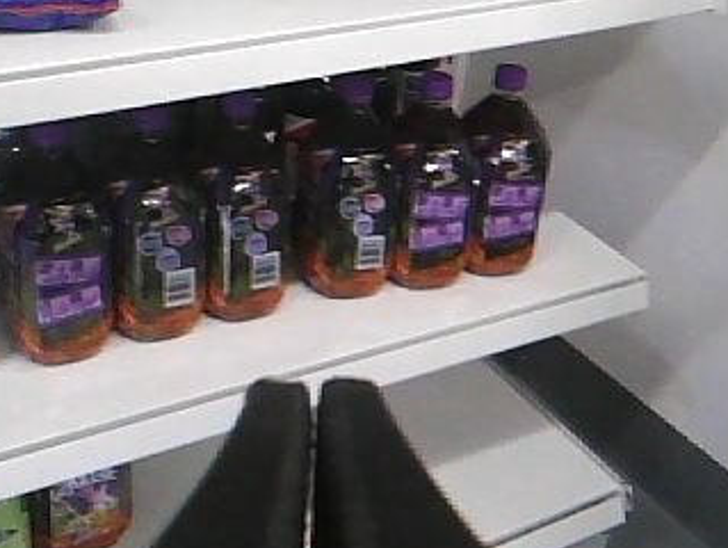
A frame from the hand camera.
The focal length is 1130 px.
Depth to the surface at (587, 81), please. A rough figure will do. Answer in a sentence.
Looking through the camera, the surface at (587, 81) is about 56 in away.

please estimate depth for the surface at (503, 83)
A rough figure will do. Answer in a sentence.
Relative to the camera, the surface at (503, 83) sits at a depth of 41 in.

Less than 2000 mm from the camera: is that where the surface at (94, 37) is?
Yes.

